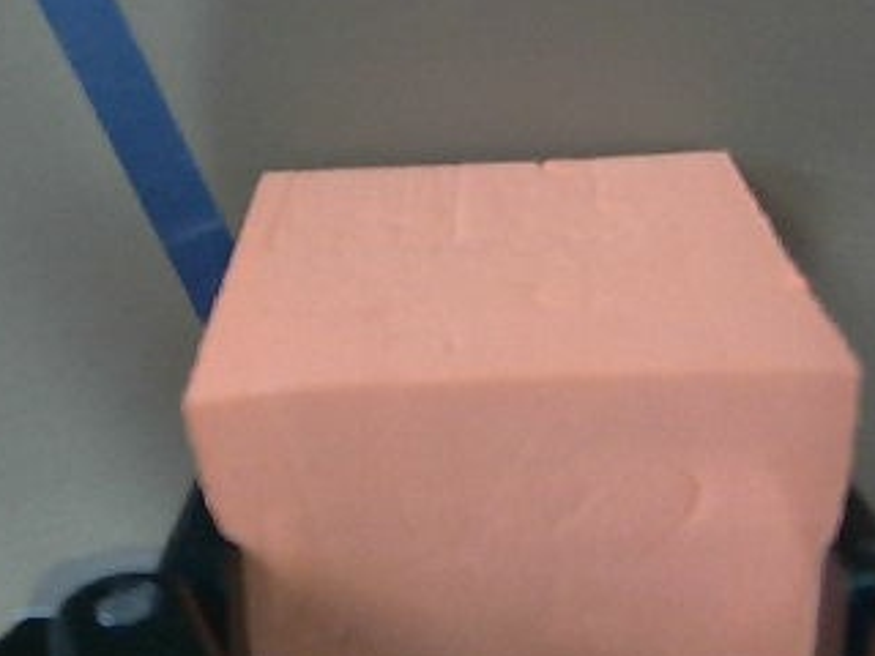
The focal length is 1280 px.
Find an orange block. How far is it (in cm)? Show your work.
Position in the image: (523, 414)
Edges: (203, 489), (843, 489)
Apparent size = 843 - 203 = 640 px
True size ≈ 6.1 cm
Distance from the camera = focal length × true size / apparent size = 1280 × 6.1 / 640 = 12.2 cm
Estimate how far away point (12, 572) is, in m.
0.200
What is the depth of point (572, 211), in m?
0.153
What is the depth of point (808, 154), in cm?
17.0
